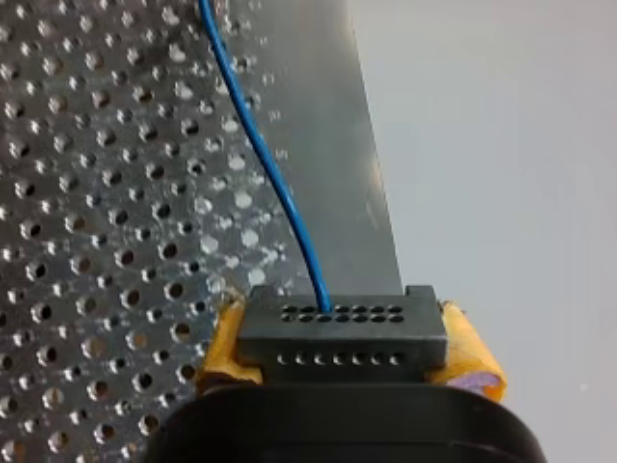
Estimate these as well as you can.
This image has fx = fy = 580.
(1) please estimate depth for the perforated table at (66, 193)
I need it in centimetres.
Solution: ~28.4 centimetres
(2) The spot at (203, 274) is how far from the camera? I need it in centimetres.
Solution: ~28.4 centimetres
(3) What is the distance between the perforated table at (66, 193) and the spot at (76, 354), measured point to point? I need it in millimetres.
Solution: ~76 millimetres
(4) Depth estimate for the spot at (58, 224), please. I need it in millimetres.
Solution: ~281 millimetres
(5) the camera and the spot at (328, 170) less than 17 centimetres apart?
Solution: No
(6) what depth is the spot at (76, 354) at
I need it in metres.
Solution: ~0.273 metres
